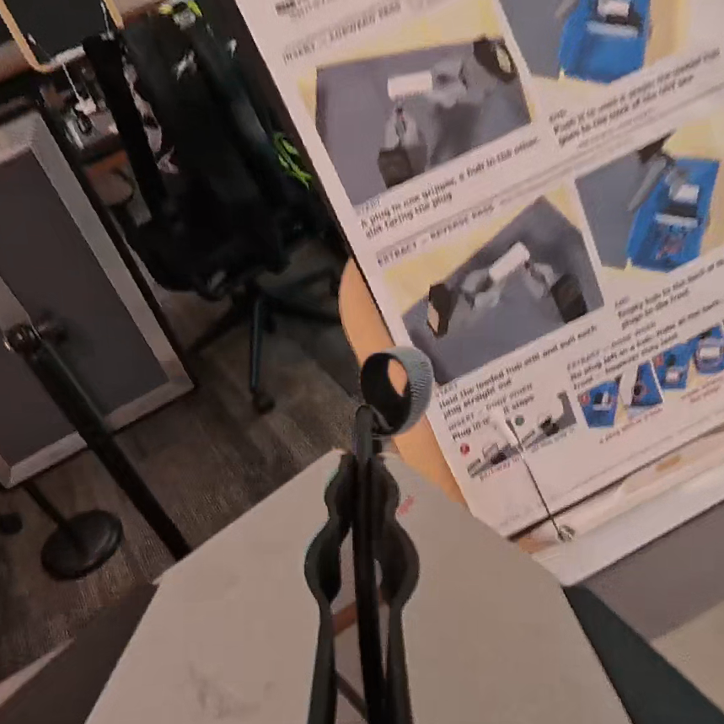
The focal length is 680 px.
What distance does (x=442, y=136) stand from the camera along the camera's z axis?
44.6 centimetres

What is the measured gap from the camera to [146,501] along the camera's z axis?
784 millimetres

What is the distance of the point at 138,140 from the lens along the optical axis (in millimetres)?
1716

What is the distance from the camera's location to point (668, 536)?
1.786 feet

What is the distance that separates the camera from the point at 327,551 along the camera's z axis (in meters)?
0.102

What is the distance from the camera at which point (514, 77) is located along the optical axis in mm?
456

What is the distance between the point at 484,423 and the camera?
445 millimetres

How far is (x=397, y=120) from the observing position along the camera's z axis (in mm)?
443
